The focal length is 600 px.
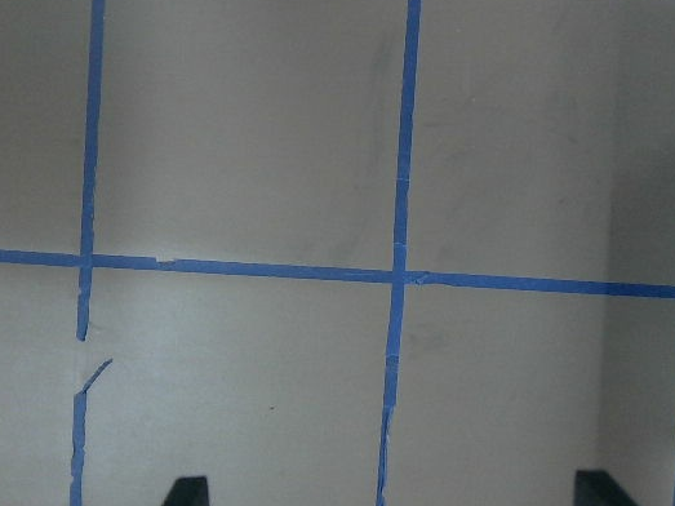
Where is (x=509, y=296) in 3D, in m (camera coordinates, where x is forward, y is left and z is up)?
(0.471, -0.135, -0.034)

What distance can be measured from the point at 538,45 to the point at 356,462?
35.7 centimetres

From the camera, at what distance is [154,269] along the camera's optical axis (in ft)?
1.556

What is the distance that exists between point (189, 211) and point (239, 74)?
0.113 meters

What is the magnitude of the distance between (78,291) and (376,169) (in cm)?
25.4

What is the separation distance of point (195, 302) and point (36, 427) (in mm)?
163

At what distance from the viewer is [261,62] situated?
470mm

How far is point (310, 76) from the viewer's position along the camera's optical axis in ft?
1.540

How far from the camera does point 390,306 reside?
473 mm

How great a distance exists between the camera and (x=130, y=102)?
47.2cm

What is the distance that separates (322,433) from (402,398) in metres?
0.070

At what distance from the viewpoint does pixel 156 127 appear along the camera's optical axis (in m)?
0.472

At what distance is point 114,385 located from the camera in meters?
0.477

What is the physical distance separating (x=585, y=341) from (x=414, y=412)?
0.146 m

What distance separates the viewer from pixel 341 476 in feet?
1.561

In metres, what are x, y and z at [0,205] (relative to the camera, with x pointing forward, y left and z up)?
(0.475, 0.265, 0.037)

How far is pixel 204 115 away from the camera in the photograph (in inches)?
18.55

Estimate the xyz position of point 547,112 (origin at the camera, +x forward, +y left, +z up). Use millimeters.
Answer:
(468, -163, 109)
